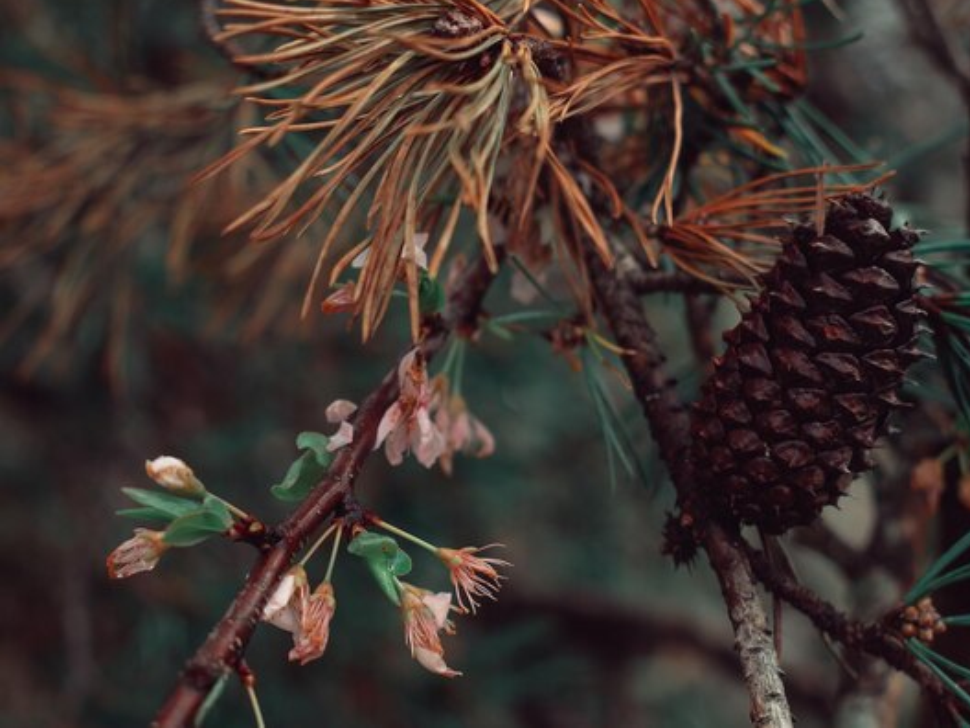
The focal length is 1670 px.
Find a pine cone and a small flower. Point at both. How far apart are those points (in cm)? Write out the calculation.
Pine cone: pixel (811, 372), depth ≈ 35.2 cm
Small flower: pixel (410, 416), depth ≈ 35.3 cm
Gap in the image plane ≈ 8.5 cm
Depth gap = 35.3 - 35.2 = 0.1 cm
Distance = √(gap in the image plane² + depth gap²) = √(8.5² + 0.1²) = 8.5 cm
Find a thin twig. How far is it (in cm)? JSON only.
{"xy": [307, 517], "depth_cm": 33.8}
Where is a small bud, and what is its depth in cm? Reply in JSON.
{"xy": [315, 625], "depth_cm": 33.1}
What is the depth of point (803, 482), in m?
0.35
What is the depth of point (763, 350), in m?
0.36
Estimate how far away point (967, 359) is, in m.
0.38
